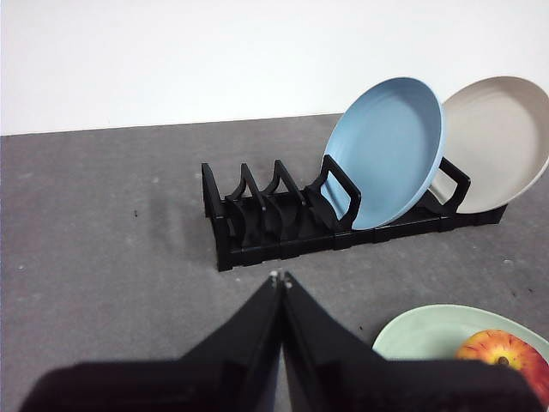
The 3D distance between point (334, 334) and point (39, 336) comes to 380 millimeters.
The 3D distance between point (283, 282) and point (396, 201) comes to 368 millimeters.
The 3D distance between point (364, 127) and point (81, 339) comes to 426 millimeters.
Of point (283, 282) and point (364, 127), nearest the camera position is point (283, 282).
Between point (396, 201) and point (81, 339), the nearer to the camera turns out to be point (81, 339).
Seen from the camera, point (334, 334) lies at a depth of 88 millimeters.
